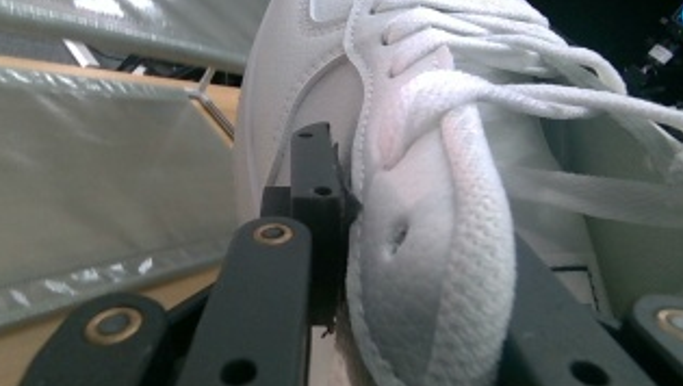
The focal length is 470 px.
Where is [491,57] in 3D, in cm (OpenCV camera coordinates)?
(3.7, -3.3, 11.6)

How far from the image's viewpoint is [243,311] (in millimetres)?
61

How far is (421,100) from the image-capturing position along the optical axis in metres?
0.084

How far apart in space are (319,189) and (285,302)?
0.030m

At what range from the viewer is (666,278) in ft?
0.347

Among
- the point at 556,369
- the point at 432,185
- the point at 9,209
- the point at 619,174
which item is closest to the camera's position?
the point at 556,369

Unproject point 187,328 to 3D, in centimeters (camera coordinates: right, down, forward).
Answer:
(-2.3, 2.0, 7.1)

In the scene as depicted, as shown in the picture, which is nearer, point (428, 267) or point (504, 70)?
point (428, 267)

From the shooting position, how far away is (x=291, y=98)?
136 mm

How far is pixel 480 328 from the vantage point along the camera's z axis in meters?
0.062

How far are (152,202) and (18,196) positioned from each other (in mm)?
108

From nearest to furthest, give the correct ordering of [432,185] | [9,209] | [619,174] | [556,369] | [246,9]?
[556,369], [432,185], [619,174], [9,209], [246,9]

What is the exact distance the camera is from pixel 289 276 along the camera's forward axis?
6.8 cm

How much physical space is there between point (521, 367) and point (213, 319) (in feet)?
0.123

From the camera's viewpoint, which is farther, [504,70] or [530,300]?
[504,70]

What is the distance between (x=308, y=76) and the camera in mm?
132

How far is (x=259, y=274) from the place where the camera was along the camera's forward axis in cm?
6.8

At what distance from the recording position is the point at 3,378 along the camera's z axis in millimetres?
248

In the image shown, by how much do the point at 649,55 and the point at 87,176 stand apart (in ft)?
4.065

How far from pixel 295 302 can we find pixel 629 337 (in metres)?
0.044

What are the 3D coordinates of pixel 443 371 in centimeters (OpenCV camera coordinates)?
(1.3, 2.3, 6.3)

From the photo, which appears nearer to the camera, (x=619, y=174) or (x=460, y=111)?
(x=460, y=111)
